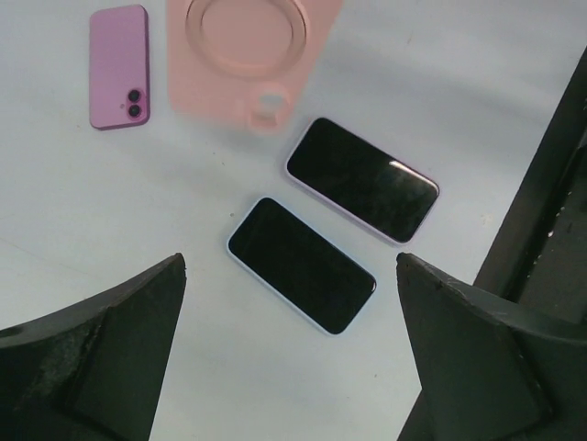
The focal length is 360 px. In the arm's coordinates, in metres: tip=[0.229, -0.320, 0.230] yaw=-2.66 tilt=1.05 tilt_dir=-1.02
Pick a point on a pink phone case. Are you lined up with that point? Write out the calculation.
Pink phone case: pixel (119, 29)
Where the gripper would land if it went straight down: (322, 276)
Error right in the image ≈ -0.232 m
Error up in the image ≈ 0.290 m
Image right, in the arm's axes = (cos(yaw), sin(yaw)) = (cos(-2.66), sin(-2.66)) = (-0.886, -0.463)
Image up, in the arm's axes = (-sin(yaw), cos(yaw)) = (0.463, -0.886)
Move = error right × image right + error up × image up = -0.232 × (-0.886, -0.463) + 0.290 × (0.463, -0.886) = (0.340, -0.150) m
Target = tip + move = (0.229, -0.320) + (0.340, -0.150) = (0.569, -0.470) m
Distance to move = √(0.340² + (-0.150)²) = 0.372 m
Lined up (within 0.02 m)? 0.372 ≥ 0.02, so no
